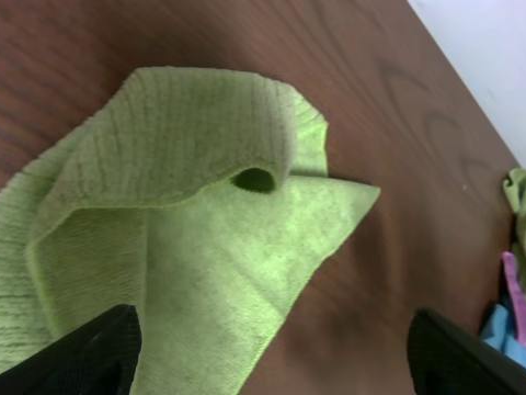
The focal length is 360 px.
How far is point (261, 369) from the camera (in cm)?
25.2
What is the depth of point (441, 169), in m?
0.430
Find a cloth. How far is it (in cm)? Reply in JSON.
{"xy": [193, 252], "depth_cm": 22.2}
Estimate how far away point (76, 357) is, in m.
0.066
